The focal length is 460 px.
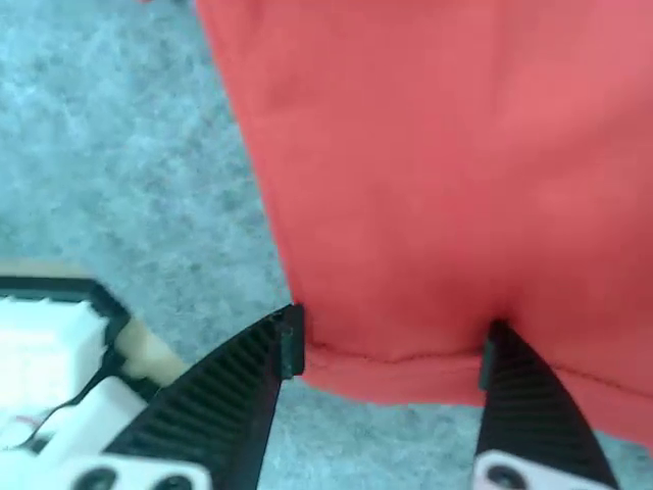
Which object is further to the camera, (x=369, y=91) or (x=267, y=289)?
(x=267, y=289)

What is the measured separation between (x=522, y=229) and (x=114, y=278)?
0.381ft

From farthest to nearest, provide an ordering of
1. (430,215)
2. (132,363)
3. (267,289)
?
(132,363)
(267,289)
(430,215)

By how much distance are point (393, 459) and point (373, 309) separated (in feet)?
0.22

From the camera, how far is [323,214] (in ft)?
0.36

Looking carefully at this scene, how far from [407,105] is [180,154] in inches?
2.16

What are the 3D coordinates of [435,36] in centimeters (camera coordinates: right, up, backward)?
(1.8, 3.8, -8.4)

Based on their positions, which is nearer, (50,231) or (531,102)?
(531,102)

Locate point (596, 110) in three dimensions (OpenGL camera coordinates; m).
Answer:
(0.047, 0.025, -0.084)

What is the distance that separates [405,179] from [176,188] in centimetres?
5.8

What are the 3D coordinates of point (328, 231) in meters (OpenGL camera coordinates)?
(-0.002, 0.003, -0.111)

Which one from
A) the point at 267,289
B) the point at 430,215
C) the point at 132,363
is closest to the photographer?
the point at 430,215

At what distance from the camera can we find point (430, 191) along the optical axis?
9.9cm

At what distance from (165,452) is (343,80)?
0.251ft

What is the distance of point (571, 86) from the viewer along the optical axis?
0.08m

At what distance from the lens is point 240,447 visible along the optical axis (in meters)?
0.08

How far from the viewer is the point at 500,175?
9.3cm

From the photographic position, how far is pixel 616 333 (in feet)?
0.35

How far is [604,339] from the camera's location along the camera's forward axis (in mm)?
110

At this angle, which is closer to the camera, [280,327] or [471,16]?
[471,16]

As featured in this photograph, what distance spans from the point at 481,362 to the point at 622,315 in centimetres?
3.3

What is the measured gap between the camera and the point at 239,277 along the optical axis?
0.13 meters

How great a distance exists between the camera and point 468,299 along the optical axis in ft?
0.36
